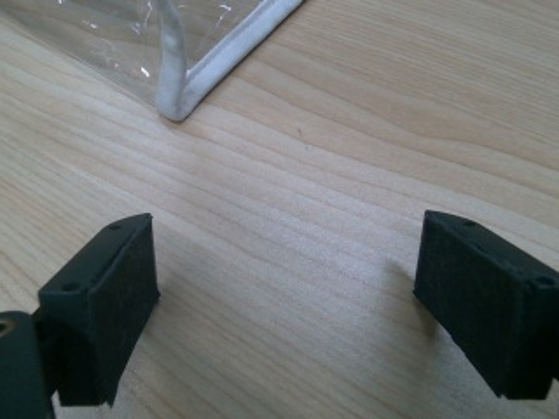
Estimate the distance from the camera to point (484, 20).
16.9 centimetres
Which is further off, point (505, 269) or point (385, 283)?
point (385, 283)
Tell me the distance from the viewpoint to point (259, 157).
12.6 centimetres
